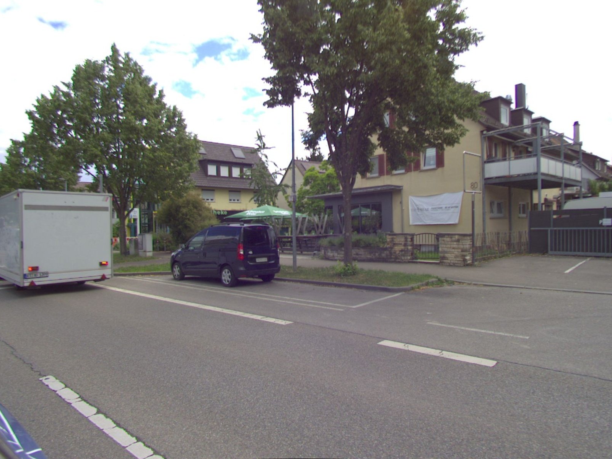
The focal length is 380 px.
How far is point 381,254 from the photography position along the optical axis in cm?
1558

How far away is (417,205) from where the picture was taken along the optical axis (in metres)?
22.5

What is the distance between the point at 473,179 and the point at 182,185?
626 inches

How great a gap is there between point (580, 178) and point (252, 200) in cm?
2660

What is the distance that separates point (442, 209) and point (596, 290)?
1244 centimetres

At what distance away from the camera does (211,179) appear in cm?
4163

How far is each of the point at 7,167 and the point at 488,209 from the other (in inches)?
1642

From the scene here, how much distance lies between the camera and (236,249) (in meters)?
10.8

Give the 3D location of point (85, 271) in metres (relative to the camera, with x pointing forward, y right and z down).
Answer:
(10.26, -5.93, 1.09)

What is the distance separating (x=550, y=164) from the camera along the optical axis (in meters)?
18.6

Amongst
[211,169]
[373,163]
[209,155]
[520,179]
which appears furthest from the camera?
[209,155]

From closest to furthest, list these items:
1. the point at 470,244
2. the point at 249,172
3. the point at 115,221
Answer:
the point at 115,221 → the point at 470,244 → the point at 249,172

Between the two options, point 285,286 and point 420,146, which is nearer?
point 285,286

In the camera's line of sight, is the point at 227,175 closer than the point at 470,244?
No

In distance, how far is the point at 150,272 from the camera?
1519 cm

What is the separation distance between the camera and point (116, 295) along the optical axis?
1014 centimetres

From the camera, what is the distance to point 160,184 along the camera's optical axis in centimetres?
2208

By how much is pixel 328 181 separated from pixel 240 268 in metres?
23.0

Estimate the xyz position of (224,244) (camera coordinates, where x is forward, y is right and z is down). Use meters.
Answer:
(11.23, -2.40, 0.44)

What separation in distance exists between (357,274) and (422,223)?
11912 millimetres

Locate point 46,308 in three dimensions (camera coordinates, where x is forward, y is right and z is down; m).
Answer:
(8.35, -5.69, 1.68)

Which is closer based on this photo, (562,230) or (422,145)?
(422,145)

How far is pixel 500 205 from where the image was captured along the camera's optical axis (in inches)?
868
